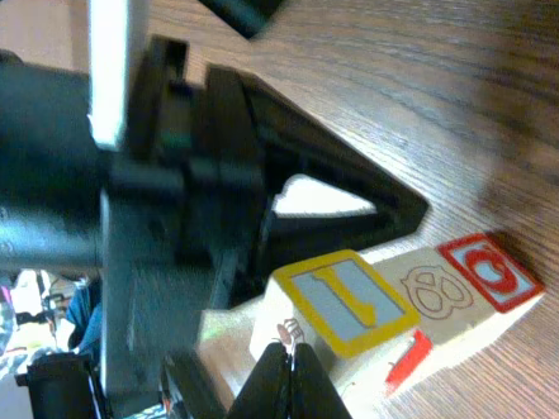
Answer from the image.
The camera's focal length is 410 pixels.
- Could you figure out which of point [534, 414] and point [23, 398] is farther away?
A: point [23, 398] B: point [534, 414]
- A
- Can you tell if point [493, 223] is closer to the camera than point [429, 362]?
A: Yes B: No
- B
- Would point [522, 295] be farther from the viewpoint than point [488, 372]?
A: Yes B: No
- B
- How far apart, point to point, are point [23, 398] and point [493, 223]?
A: 58.5 cm B: 87.2 cm C: 130.0 cm D: 39.3 cm
- D
